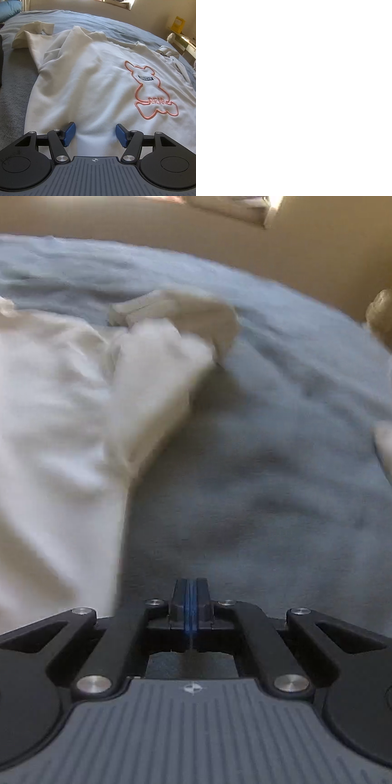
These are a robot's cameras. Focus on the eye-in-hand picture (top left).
Let me know the depth of the white sweatshirt seen at (95, 84). (Unit: inches)
Answer:
8.3 in
What's the distance to the spot at pixel (35, 69) from the camera position? (Unit: inches)
Answer:
8.0 in
Estimate the true distance between the white sweatshirt seen at (95, 84) and the spot at pixel (14, 45). (Unit: inches)
Answer:
9.7 in
I'm wondering how far the spot at pixel (33, 49) is from the spot at pixel (35, 69). (Unit: inches)
Answer:
1.9 in
Can you see whether the spot at pixel (83, 40) or the spot at pixel (30, 124) is farther from the camera?
Answer:
The spot at pixel (83, 40)
How far is it from the spot at pixel (83, 40) over to the spot at pixel (96, 32)? (Unit: inches)
Answer:
4.1 in
